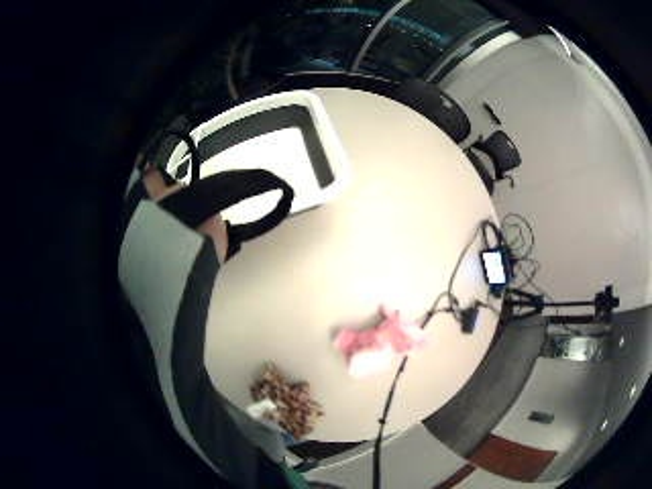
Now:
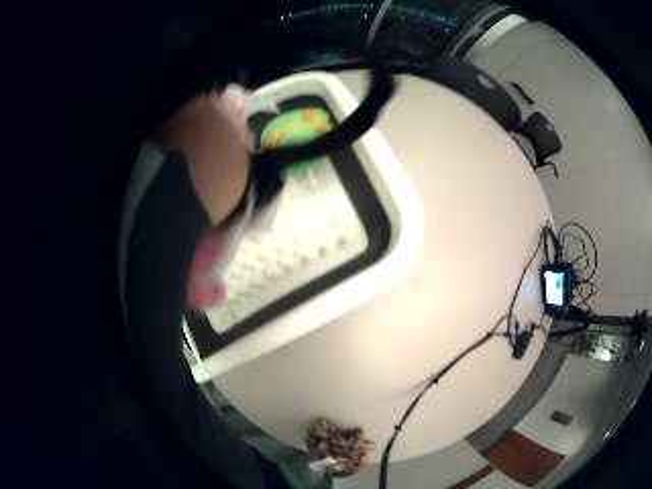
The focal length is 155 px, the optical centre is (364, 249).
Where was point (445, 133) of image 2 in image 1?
[391, 140]
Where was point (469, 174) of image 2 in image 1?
[405, 170]
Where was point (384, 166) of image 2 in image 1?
[329, 148]
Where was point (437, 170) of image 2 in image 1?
[377, 164]
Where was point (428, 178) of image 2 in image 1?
[370, 168]
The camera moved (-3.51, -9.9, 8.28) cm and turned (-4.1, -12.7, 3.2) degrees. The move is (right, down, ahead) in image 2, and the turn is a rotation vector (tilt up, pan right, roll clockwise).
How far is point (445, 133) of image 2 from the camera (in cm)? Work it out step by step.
Same point in image 1: (391, 140)
Lens distortion: too large to triangulate
Depth by eye: about 25.9 cm
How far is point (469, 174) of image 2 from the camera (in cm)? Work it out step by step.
Same point in image 1: (405, 170)
Lens distortion: too large to triangulate
Depth by eye: about 25.8 cm
